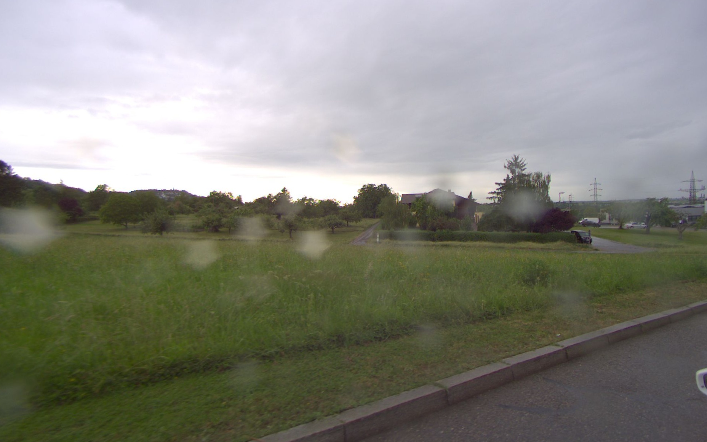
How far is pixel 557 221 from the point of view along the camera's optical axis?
5932 cm

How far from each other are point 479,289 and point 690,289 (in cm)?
463

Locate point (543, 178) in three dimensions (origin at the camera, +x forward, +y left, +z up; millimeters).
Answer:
(69584, -35101, 7612)

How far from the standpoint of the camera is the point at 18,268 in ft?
20.6

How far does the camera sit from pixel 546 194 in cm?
6819

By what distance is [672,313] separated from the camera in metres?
6.01

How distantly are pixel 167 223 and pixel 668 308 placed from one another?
84.9 m

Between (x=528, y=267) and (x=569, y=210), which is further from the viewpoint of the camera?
(x=569, y=210)

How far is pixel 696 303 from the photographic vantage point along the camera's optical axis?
6653 millimetres

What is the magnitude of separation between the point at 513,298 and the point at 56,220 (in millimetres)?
86361

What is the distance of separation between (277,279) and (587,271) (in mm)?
6743

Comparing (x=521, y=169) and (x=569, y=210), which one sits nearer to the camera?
(x=569, y=210)

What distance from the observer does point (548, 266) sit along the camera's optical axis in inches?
355

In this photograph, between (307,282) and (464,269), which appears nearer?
(307,282)

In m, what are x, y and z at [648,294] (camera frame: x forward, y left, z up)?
(7.03, -5.51, -1.32)

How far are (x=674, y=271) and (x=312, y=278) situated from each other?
9255 millimetres

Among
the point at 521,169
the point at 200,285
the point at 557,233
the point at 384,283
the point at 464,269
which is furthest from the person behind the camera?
the point at 521,169

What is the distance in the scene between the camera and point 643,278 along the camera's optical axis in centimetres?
825

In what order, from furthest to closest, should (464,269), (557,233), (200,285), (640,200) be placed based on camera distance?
(640,200), (557,233), (464,269), (200,285)

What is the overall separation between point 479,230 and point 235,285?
60.7m

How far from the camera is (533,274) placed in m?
7.79

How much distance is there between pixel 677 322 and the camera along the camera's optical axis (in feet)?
18.9

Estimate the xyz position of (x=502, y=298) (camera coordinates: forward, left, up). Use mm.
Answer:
(5991, -2371, -1191)
